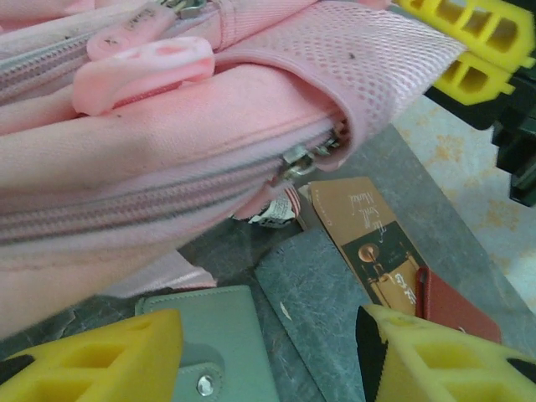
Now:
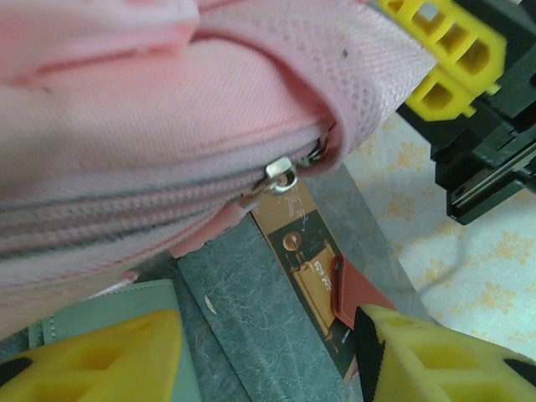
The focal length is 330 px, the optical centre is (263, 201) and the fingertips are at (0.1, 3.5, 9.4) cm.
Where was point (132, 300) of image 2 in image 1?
[214, 302]
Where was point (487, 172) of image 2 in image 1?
out of view
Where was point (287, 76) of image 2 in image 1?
[299, 83]
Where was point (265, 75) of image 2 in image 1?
[278, 86]
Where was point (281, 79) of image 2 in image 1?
[294, 87]
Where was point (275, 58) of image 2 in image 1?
[287, 71]
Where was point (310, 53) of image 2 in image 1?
[318, 61]
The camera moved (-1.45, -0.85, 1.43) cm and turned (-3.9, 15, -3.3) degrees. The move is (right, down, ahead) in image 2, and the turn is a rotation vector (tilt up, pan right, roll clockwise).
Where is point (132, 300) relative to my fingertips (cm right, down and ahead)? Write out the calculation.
Match in image 1: (214, 302)
Lens distortion: small
With the camera's turn undone = (214, 302) rotated by (3.9, -15, 3.3) degrees = (116, 279)
Disparity in y = 279 − 300 = -21 px
Pixels from centre = 279 − 201 = 78 px
Depth = (focal length × move down − pixels from centre × move ahead) ÷ disparity = (330 × (-0.85) − 78 × 1.43) ÷ (-21) = (-280.5 − 111.54) ÷ (-21) = -392.04 ÷ (-21) = 18.7 cm
Right of the camera = (x − centre x) × depth ÷ focal length = (132 − 263) × 18.7 ÷ 330 = -7.4 cm
Down from the camera = (y − centre y) × depth ÷ focal length = (300 − 201) × 18.7 ÷ 330 = 5.6 cm
From the fingertips = (right, down, depth) − fingertips = (-7.4, 5.6, 18.7) − (0.1, 3.5, 9.4) = (-7.5, 2.1, 9.3) cm
Would closing now pinch that exact spot? no
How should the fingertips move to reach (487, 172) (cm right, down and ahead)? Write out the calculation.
Match in image 1: out of view, so can't triangulate
Depth by eye ≈ 14.6 cm
Right of the camera = (x − centre x) × depth ÷ focal length = (487 − 263) × 14.6 ÷ 330 = 9.9 cm
Down from the camera = (y − centre y) × depth ÷ focal length = (172 − 201) × 14.6 ÷ 330 = -1.3 cm
From the fingertips = (right, down, depth) − fingertips = (9.9, -1.3, 14.6) − (0.1, 3.5, 9.4) = (9.8, -4.8, 5.2) cm
Would closing now pinch that exact spot? no
